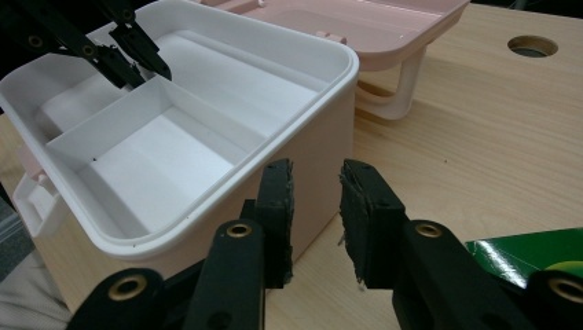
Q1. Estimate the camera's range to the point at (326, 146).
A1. approximately 17.1 cm

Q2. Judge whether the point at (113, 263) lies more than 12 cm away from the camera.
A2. yep

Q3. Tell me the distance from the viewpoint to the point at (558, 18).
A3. approximately 38.3 cm

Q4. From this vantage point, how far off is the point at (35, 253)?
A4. approximately 37.9 cm

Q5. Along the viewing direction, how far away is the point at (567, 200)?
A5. approximately 23.0 cm

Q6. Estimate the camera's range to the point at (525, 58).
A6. approximately 34.3 cm

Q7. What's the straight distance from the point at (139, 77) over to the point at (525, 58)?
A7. approximately 40.5 cm

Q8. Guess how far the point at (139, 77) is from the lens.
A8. approximately 19.1 cm

